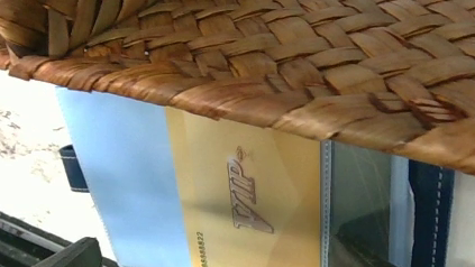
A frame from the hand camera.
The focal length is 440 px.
From the end effector fingertips to the wicker tray at <451, 71> it is 0.10 metres.
